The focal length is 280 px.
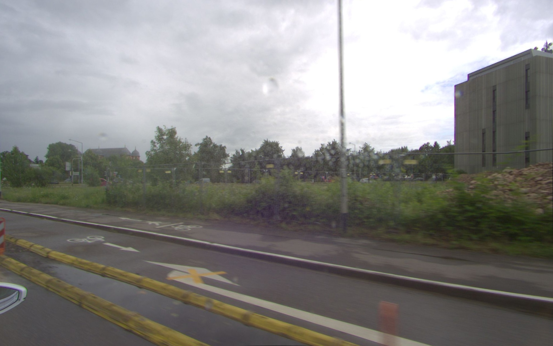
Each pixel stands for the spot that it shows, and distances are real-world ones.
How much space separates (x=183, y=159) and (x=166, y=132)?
2.39 metres

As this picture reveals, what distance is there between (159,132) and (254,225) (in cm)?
1654

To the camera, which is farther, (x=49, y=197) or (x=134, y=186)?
(x=49, y=197)

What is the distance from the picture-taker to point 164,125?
70.7 ft

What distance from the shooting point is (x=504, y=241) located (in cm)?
580

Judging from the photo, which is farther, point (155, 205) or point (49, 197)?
point (49, 197)

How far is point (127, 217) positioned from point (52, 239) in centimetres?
324

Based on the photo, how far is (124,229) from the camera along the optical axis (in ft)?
27.3

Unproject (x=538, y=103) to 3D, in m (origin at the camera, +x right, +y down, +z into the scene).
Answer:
(48.97, -13.44, 53.01)

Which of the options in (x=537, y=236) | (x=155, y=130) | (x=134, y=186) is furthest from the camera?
(x=155, y=130)

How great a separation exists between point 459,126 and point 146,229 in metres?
78.7

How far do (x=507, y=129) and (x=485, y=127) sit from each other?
489 centimetres

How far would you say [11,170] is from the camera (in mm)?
39554

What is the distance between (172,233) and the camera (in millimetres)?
7598

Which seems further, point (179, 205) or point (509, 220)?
point (179, 205)

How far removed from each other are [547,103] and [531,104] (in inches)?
115

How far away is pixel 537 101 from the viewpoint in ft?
174

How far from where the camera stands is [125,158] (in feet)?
47.9

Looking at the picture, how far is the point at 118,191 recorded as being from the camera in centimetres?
1412

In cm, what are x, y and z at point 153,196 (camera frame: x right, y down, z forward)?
(-538, 77, 1231)

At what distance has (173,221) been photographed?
964 centimetres

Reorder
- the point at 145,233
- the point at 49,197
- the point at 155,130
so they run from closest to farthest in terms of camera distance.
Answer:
the point at 145,233, the point at 49,197, the point at 155,130

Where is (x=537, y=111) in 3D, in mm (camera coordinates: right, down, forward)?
(48985, -12111, 53105)
